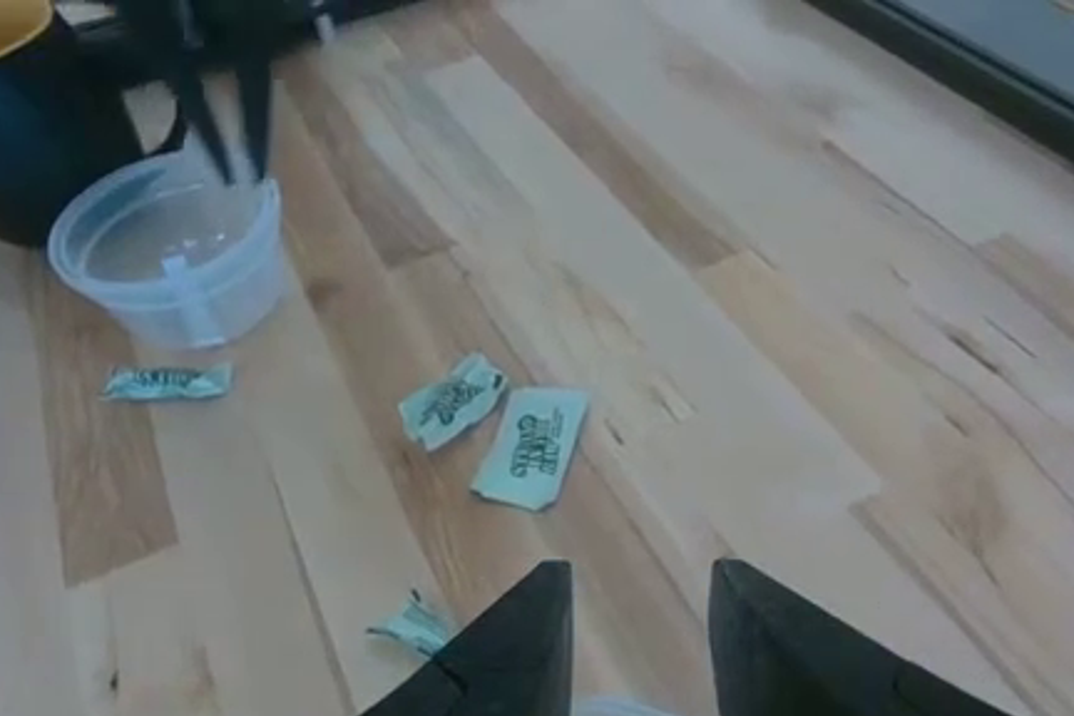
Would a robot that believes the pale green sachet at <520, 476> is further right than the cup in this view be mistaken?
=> no
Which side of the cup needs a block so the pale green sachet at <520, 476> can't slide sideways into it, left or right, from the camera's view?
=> right
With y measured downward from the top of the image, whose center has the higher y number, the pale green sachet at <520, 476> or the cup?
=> the pale green sachet
